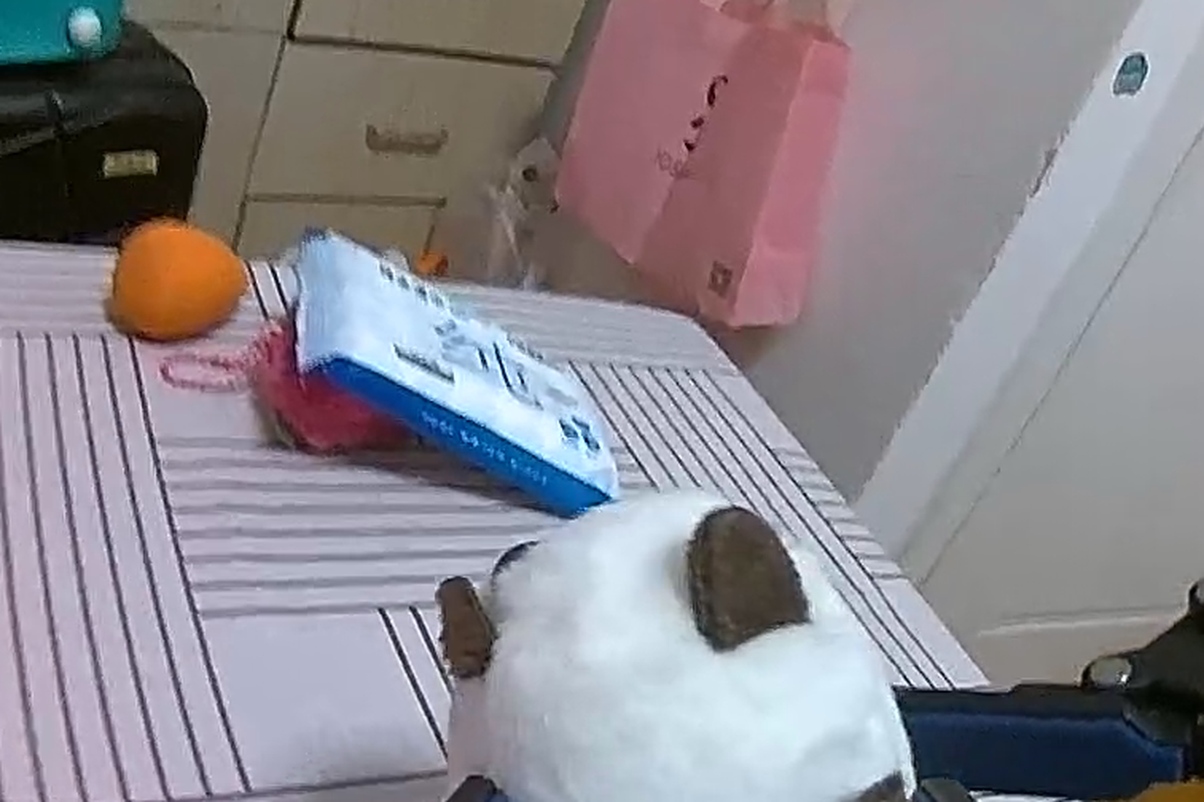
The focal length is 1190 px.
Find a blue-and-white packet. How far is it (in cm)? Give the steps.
Position in the image: (453, 390)
Endpoints: (298, 284), (619, 474)
Size in the image = √((619 - 298)² + (474 - 284)²) = 373 px
True size ≈ 12.2 cm
Depth = focal length × true size / size in the image = 1190 × 12.2 / 373 = 38.9 cm
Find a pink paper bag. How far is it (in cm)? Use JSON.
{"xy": [707, 159], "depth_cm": 101.5}
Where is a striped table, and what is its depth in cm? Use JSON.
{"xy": [182, 565], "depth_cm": 30.7}
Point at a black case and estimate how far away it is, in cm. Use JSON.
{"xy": [53, 144], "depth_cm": 78.1}
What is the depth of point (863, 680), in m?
0.156
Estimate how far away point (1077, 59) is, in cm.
80.3
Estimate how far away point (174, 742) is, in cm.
26.1
